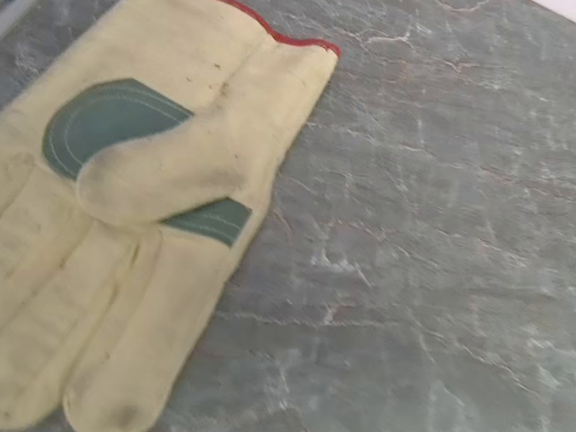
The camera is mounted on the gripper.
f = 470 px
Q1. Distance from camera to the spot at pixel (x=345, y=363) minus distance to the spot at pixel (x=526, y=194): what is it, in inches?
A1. Estimated -2.6 inches.

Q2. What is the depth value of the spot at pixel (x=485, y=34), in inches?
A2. It's roughly 15.1 inches from the lens.

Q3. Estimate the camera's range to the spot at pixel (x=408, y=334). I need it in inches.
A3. It's about 10.2 inches away.

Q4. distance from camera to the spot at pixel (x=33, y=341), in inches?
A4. Maybe 8.9 inches.

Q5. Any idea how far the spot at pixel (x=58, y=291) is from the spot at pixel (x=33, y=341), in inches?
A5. Roughly 0.8 inches in a straight line.

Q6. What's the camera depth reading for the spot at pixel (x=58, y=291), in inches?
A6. Estimated at 9.4 inches.

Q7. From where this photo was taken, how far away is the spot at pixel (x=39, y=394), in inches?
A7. Somewhere near 8.6 inches.

